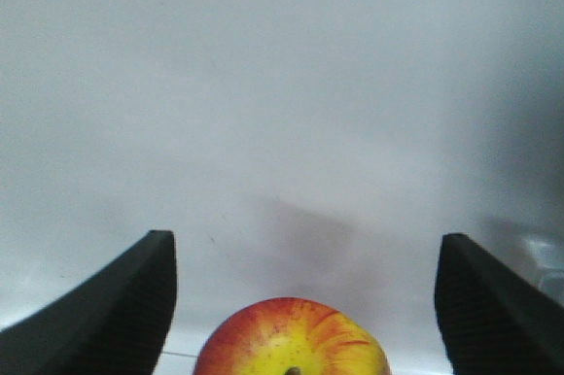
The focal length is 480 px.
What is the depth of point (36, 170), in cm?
20.3
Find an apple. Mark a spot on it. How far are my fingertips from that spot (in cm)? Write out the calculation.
Where the fingertips would meet: pixel (311, 266), depth ≈ 12.0 cm
Apple: pixel (291, 357), depth ≈ 16.9 cm
Ahead = object depth - fingertip depth = 16.9 - 12.0 = 4.9 cm
Right of the fingertips ≈ -0.7 cm
Down from the fingertips ≈ 4.4 cm
Total distance = √(ahead² + right² + down²) = √(4.9² + (-0.7)² + 4.4²) = 6.6 cm
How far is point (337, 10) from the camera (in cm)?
17.2
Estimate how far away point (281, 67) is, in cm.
18.1
